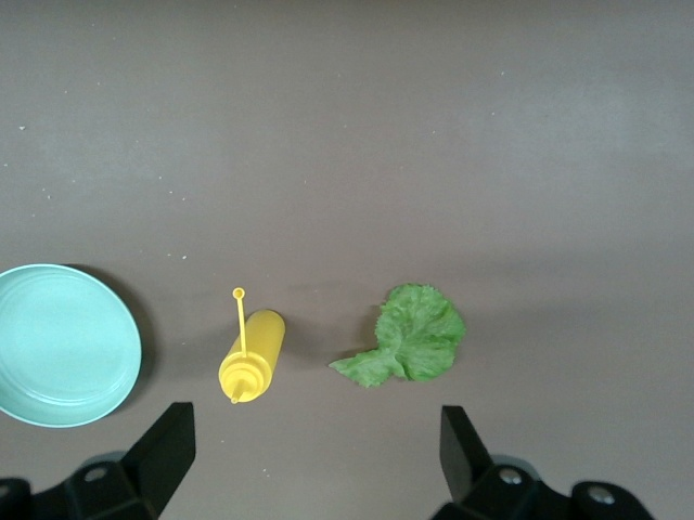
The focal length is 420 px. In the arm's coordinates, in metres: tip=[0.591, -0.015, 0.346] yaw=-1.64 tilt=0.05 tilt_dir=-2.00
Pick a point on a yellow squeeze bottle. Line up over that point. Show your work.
Yellow squeeze bottle: at (252, 355)
Spot straight below the gripper: (325, 273)
Error right in the picture ≈ -0.068 m
Error up in the picture ≈ -0.053 m
Picture right, in the arm's axes = (cos(yaw), sin(yaw)) = (cos(-1.64), sin(-1.64)) = (-0.069, -0.998)
Picture up, in the arm's axes = (-sin(yaw), cos(yaw)) = (0.998, -0.069)
Move = error right × picture right + error up × picture up = -0.068 × (-0.069, -0.998) + (-0.053) × (0.998, -0.069) = (-0.048, 0.072) m
Goal = tip + move = (0.591, -0.015) + (-0.048, 0.072) = (0.543, 0.057) m
Distance to move = √((-0.048)² + 0.072²) = 0.087 m
Lined up already (within 0.02 m)? 0.087 ≥ 0.02, so no
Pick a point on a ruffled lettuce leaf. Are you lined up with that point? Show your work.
Ruffled lettuce leaf: at (412, 339)
Spot straight below the gripper: (325, 273)
Error right in the picture ≈ 0.105 m
Error up in the picture ≈ -0.083 m
Picture right, in the arm's axes = (cos(yaw), sin(yaw)) = (cos(-1.64), sin(-1.64)) = (-0.069, -0.998)
Picture up, in the arm's axes = (-sin(yaw), cos(yaw)) = (0.998, -0.069)
Move = error right × picture right + error up × picture up = 0.105 × (-0.069, -0.998) + (-0.083) × (0.998, -0.069) = (-0.090, -0.099) m
Goal = tip + move = (0.591, -0.015) + (-0.090, -0.099) = (0.501, -0.114) m
Distance to move = √((-0.090)² + (-0.099)²) = 0.134 m
Lined up (within 0.02 m)? 0.134 ≥ 0.02, so no
